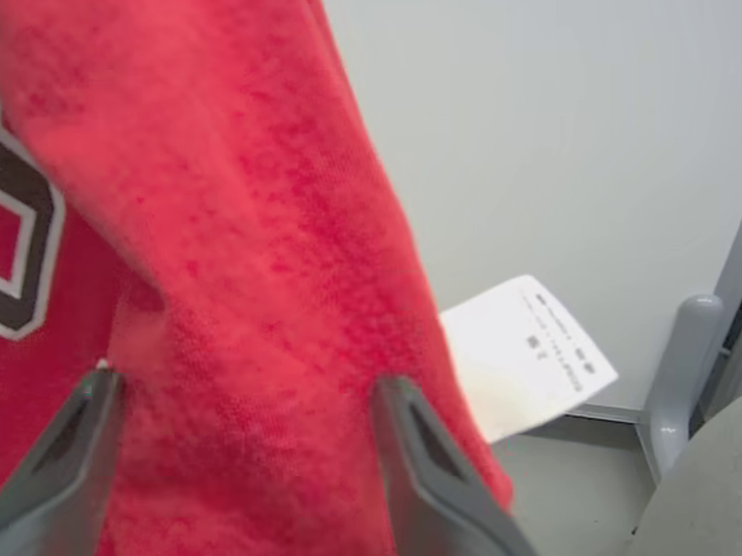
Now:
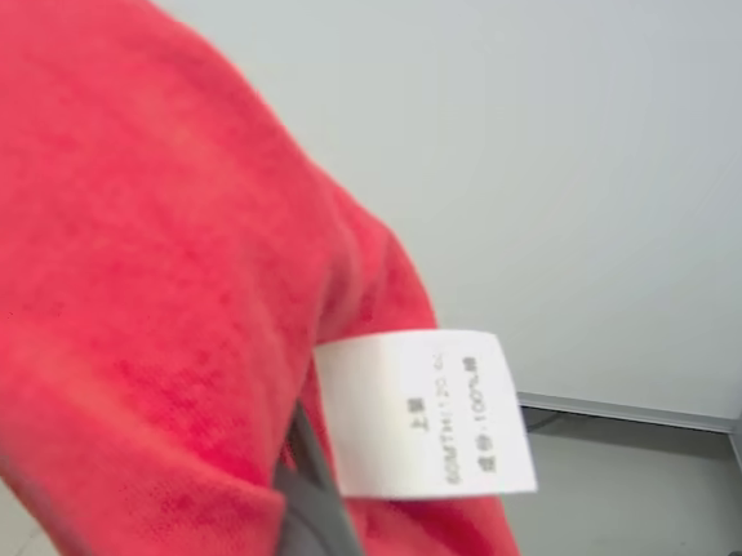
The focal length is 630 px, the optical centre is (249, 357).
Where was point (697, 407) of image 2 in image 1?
[608, 399]
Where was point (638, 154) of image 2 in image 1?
[551, 170]
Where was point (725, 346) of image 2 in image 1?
[630, 343]
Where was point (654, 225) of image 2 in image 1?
[567, 233]
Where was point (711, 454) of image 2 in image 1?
[621, 445]
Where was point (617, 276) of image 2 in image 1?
[536, 279]
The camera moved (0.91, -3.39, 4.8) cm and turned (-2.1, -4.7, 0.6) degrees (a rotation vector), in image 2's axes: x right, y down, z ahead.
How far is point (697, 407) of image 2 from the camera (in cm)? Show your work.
Same point in image 1: (608, 399)
Lens distortion: too large to triangulate
Estimated depth ≈ 65.3 cm
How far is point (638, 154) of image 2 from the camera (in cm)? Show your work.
Same point in image 1: (551, 170)
Lens distortion: too large to triangulate
Estimated depth ≈ 52.6 cm
